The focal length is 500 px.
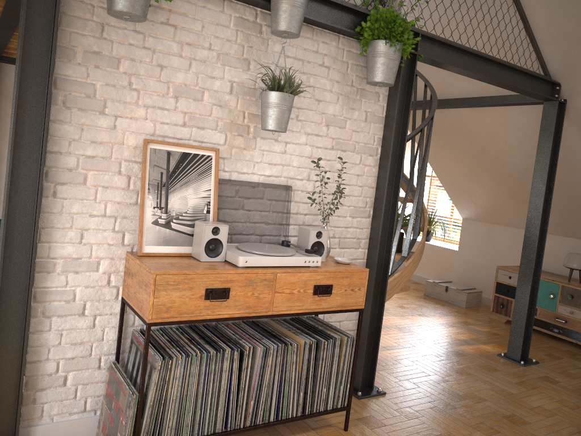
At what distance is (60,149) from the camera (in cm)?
235

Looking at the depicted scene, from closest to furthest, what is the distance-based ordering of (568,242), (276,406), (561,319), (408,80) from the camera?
1. (276,406)
2. (408,80)
3. (561,319)
4. (568,242)

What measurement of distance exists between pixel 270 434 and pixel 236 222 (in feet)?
3.92

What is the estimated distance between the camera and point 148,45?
252 cm

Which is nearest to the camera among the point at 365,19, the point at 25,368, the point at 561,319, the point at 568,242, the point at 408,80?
the point at 25,368

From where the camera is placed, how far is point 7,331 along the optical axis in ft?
7.47

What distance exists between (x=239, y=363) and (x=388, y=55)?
196cm

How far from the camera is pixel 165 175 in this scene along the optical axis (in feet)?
8.44

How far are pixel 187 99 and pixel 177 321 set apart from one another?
1148mm

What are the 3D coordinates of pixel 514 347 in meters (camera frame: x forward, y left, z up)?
(4.56, -2.03, -1.37)

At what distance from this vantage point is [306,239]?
2.88 metres

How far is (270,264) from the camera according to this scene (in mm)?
2557

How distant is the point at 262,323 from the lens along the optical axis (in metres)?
2.94

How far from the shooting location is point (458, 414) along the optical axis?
10.9 feet

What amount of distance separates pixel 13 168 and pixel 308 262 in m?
1.48

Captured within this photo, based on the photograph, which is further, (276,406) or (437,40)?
(437,40)

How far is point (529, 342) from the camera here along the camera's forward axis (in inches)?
180

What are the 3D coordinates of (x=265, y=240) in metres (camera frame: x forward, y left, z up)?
(2.98, 0.15, -0.26)

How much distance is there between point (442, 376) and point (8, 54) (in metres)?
5.71

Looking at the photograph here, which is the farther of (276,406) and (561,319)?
(561,319)

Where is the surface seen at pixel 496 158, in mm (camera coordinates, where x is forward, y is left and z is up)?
(5681, -2331, 429)

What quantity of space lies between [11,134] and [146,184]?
24.8 inches

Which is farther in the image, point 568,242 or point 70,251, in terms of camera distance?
point 568,242
